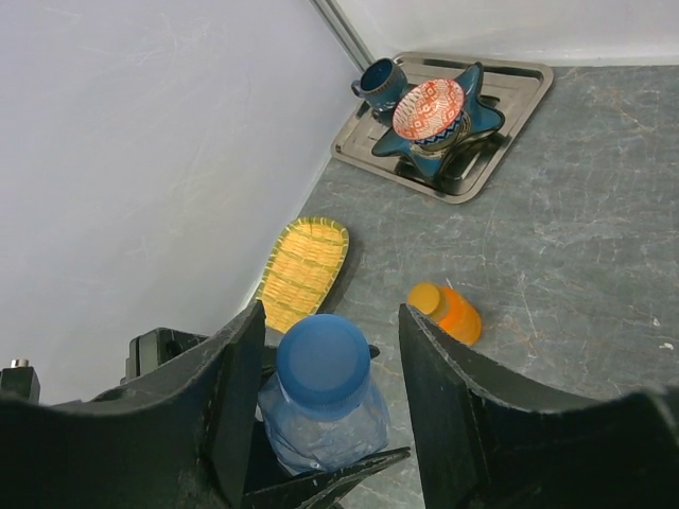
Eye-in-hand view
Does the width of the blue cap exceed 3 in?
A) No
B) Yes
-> A
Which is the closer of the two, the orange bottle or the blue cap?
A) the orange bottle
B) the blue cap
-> B
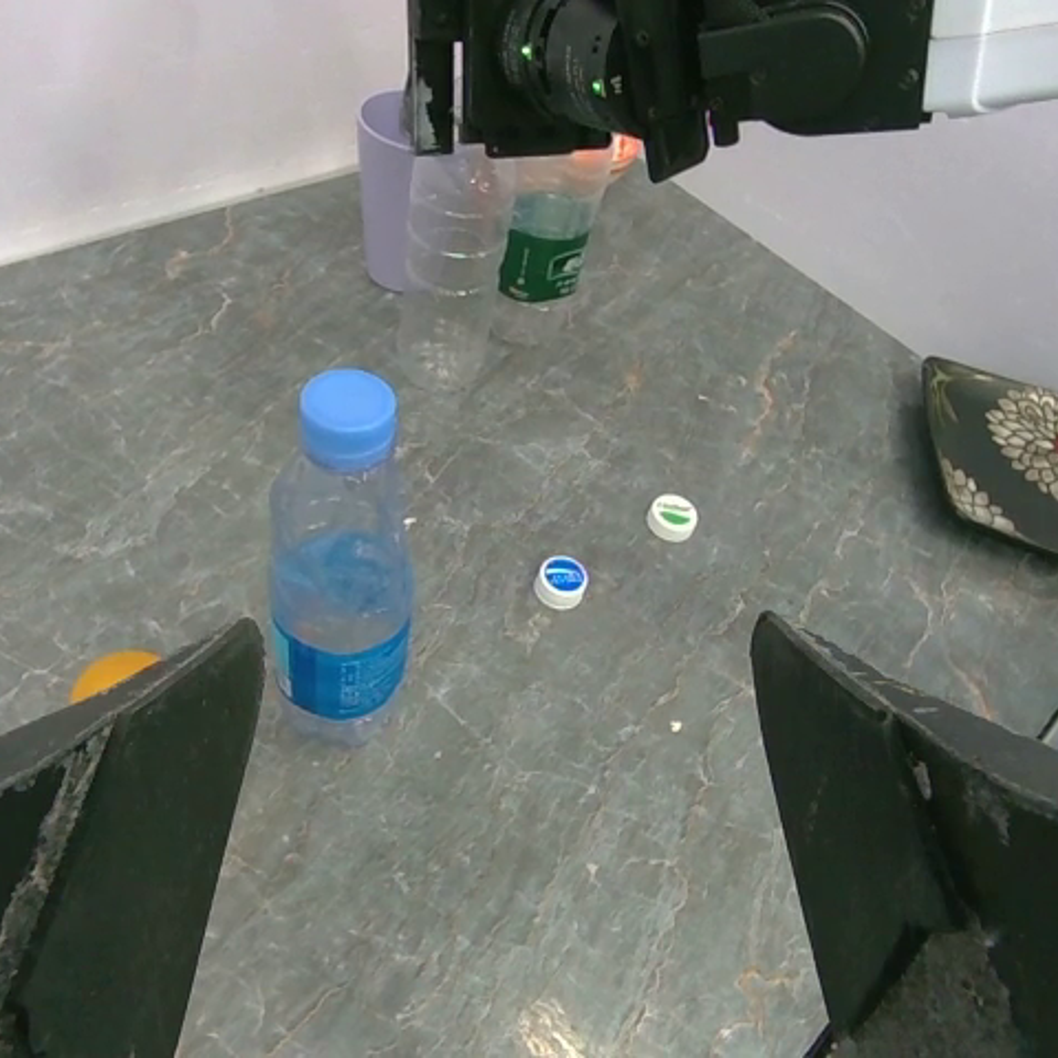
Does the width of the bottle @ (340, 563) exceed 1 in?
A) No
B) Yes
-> B
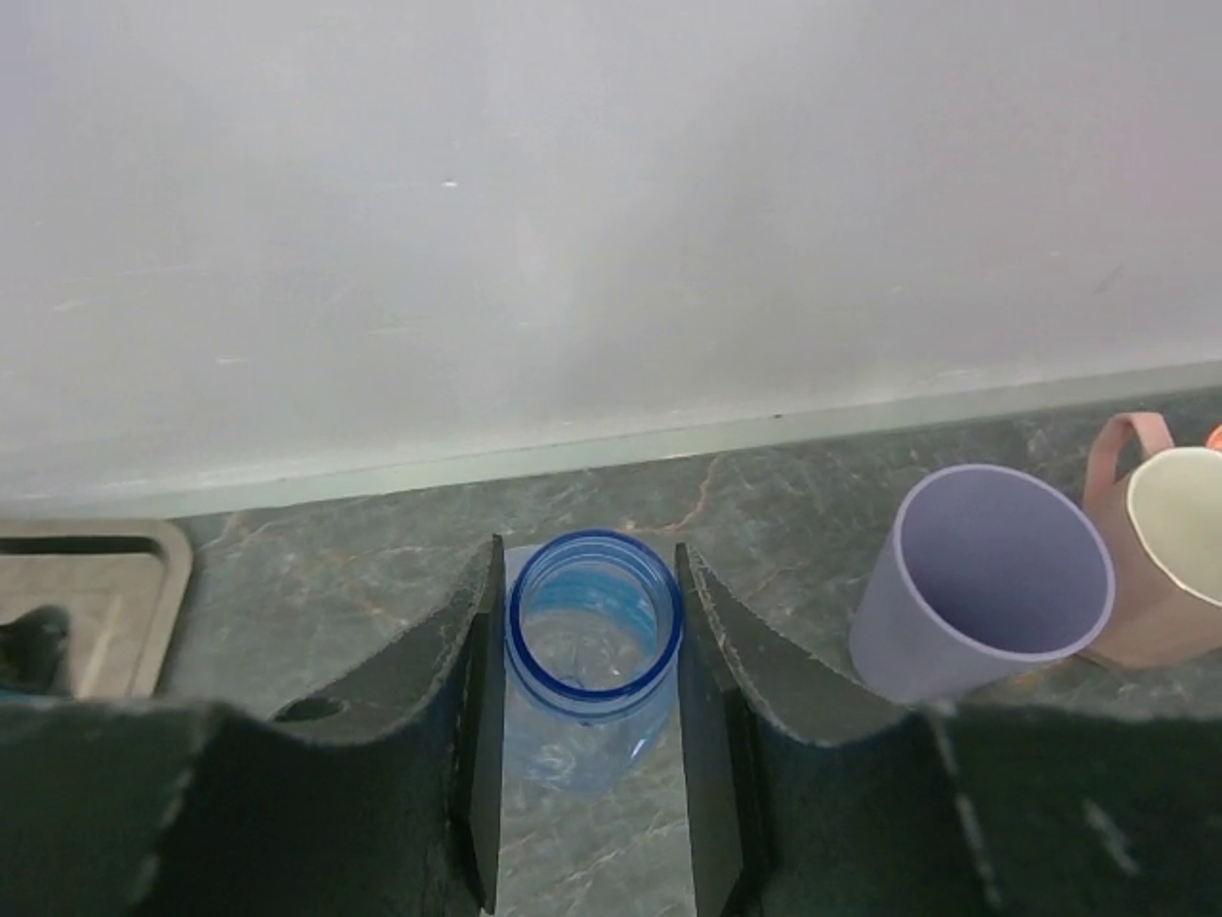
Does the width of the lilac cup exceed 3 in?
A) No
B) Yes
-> B
